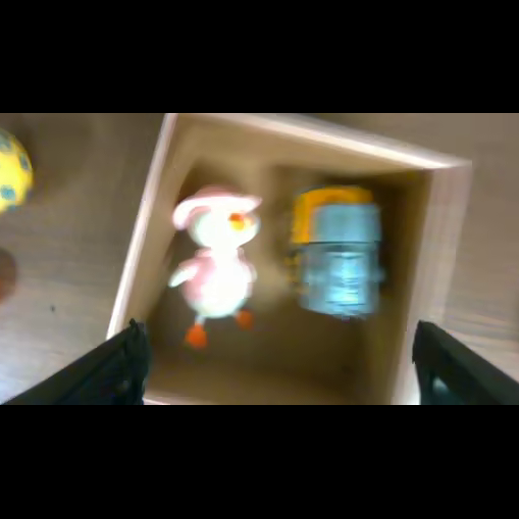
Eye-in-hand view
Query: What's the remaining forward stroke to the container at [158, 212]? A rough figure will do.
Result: ~13 cm
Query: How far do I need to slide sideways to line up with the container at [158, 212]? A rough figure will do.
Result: 8 cm to the left
